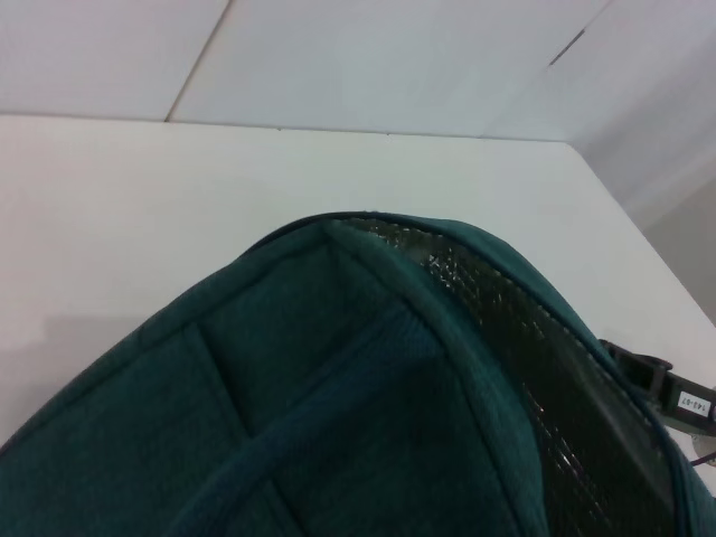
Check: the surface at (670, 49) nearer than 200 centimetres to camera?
yes
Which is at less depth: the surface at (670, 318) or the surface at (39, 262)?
the surface at (39, 262)
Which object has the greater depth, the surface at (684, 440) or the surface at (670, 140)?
the surface at (670, 140)
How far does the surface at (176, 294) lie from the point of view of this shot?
38.1 centimetres
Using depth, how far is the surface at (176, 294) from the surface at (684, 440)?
48.6 centimetres
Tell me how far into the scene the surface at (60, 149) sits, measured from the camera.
39.1 centimetres
